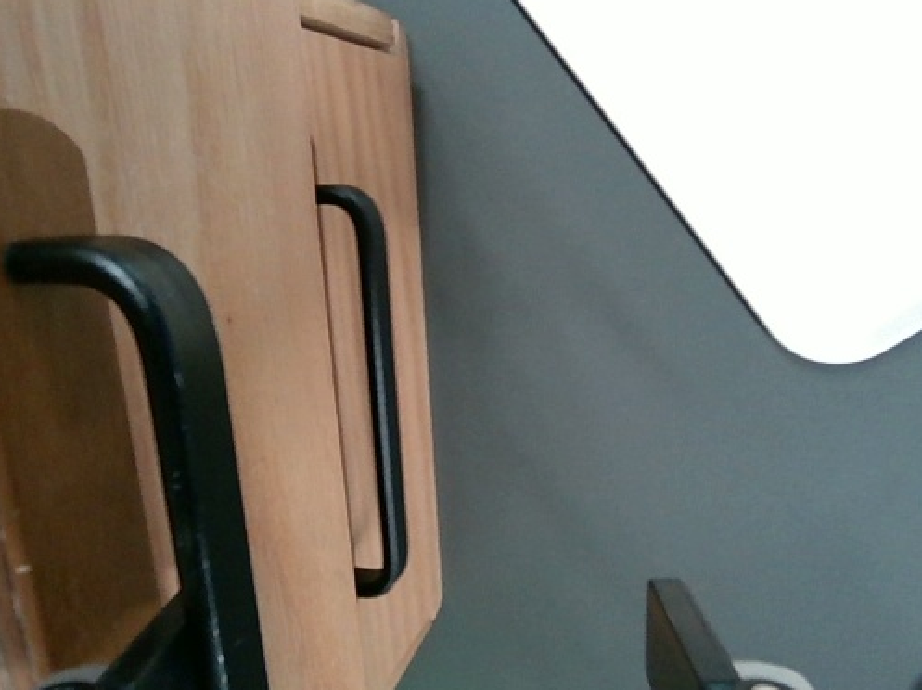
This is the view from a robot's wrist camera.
> Lateral offset, tool tip to the black bar handle at pixel 373,583? Use metres.
Left 0.033 m
> In the approach direction, what's the distance between the fingertips and the black bar handle at pixel 373,583? Use metres.
0.133 m
